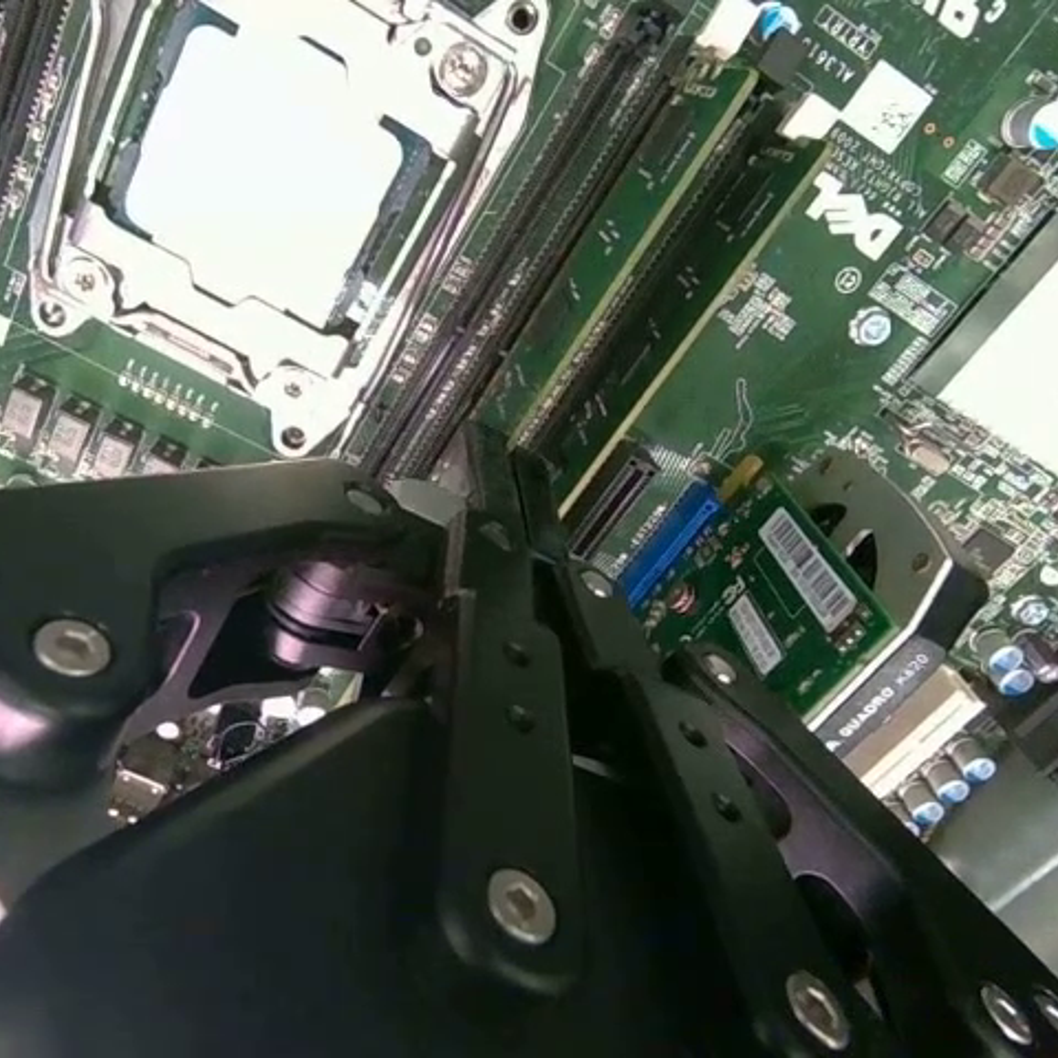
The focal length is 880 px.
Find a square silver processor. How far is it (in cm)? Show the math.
Pixel: (292, 164)
Opposite edges: (93, 63), (452, 247)
Span in pixels = sqrt((452 - 93)^2 + (247 - 63)^2) = 403 px
True span ≈ 7.3 cm
Distance from the camera = focal length * true span / span in pixels = 880 * 7.3 / 403 = 15.9 cm
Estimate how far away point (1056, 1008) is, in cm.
8.3
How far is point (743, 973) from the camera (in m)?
0.067
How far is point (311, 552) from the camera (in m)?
0.108
